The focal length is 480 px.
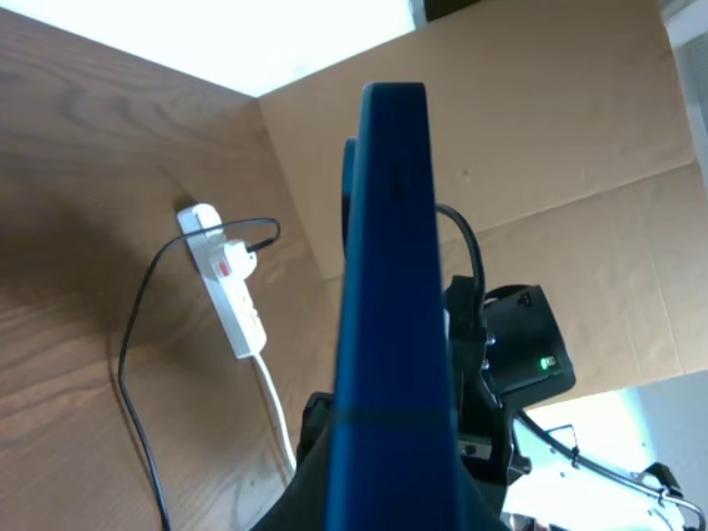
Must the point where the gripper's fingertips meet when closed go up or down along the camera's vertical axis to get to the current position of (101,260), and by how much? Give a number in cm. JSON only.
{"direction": "up", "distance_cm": 3.9}

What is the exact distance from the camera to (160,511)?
44.8 centimetres

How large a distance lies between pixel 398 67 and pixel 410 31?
0.226 feet

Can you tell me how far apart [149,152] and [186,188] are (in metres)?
0.07

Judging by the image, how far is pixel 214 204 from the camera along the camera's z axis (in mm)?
731

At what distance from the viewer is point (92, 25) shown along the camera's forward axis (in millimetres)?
560

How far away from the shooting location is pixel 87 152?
1.684 ft

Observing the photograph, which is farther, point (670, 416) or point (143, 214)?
point (670, 416)

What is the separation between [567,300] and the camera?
952mm

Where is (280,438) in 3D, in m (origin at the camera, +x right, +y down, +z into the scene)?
(-0.103, 0.248, 0.695)

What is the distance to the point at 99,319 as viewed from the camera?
45.7 cm

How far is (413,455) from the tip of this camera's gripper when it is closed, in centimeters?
3.8

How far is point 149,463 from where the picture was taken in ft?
1.49

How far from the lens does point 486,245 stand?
3.180ft

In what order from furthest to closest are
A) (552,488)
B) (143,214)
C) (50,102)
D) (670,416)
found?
1. (670,416)
2. (143,214)
3. (50,102)
4. (552,488)

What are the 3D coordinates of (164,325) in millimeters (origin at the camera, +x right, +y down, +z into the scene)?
(-206, 65, 541)

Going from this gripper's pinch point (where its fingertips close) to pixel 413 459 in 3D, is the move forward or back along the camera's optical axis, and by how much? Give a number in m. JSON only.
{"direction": "back", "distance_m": 0.037}

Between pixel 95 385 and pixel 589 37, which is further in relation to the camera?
pixel 589 37

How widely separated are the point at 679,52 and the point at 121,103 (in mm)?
3672

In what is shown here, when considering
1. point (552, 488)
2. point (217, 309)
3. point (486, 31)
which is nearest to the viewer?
point (552, 488)

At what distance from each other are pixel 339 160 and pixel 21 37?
0.61m

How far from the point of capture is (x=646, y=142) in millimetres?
853

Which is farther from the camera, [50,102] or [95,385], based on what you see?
[50,102]

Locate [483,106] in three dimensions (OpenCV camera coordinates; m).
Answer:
(0.250, -0.307, 0.910)

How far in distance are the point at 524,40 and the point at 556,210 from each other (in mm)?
325

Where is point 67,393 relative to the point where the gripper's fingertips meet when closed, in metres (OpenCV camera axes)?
(-0.235, 0.068, 0.304)

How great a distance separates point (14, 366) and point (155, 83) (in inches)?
17.98
